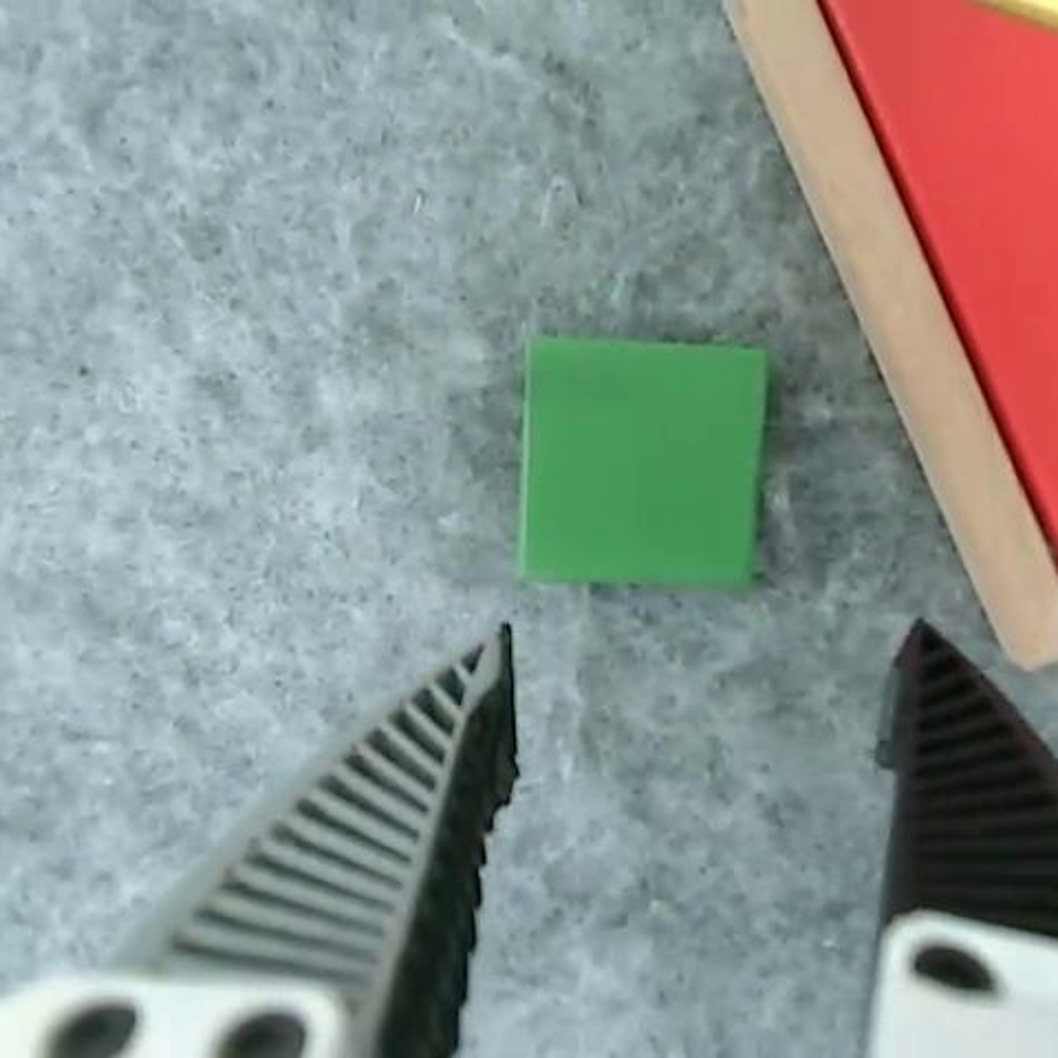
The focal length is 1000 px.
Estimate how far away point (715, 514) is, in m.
0.135
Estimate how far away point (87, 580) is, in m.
0.148
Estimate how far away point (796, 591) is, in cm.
14.5
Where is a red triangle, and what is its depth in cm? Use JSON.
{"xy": [1048, 221], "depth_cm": 13.0}
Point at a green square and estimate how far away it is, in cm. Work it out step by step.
Position in the image: (644, 461)
Opposite edges: (638, 583), (648, 343)
Apparent size = √((648 − 638)² + (583 − 343)²) = 240 px
True size ≈ 3.2 cm
Depth = focal length × true size / apparent size = 1000 × 3.2 / 240 = 13.3 cm
